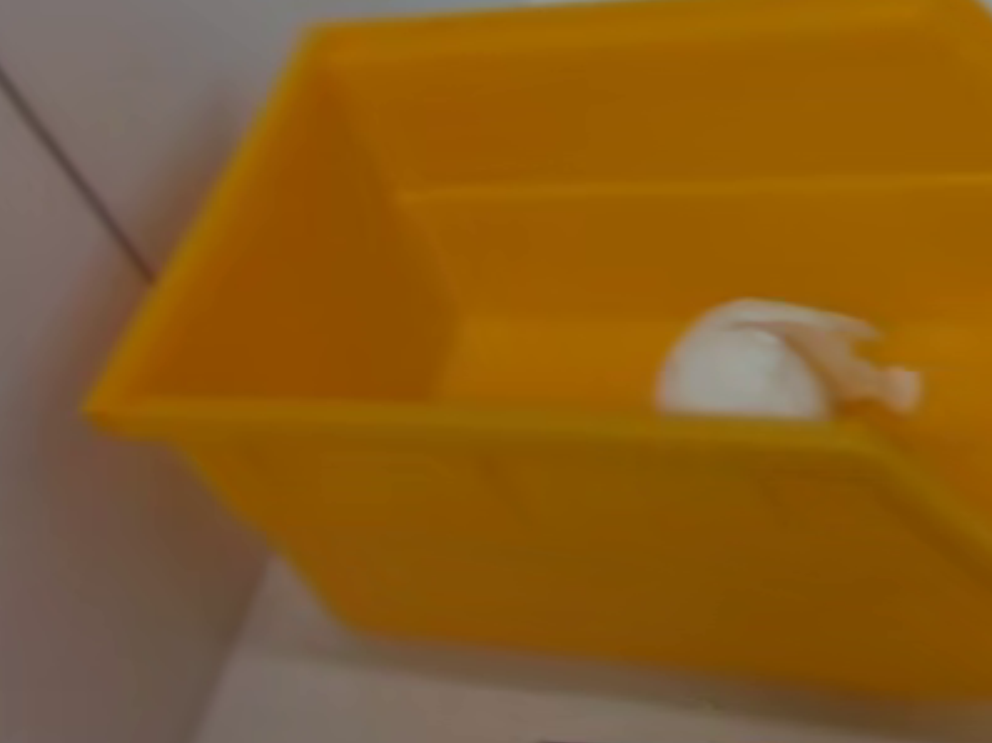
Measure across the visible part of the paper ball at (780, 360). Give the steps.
Physical span: about 6.2 cm
Opposite edges: (667, 355), (884, 365)
Apparent span = sqrt((884 - 667)^2 + (365 - 355)^2) = 217 px
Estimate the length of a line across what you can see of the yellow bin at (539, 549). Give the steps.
Physical span: about 16.4 cm
Opposite edges: (606, 656), (616, 3)
Apparent span = sqrt((616 - 606)^2 + (656 - 3)^2) = 653 px
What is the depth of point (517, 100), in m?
0.411
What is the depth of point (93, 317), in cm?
38.9
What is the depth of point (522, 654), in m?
0.397
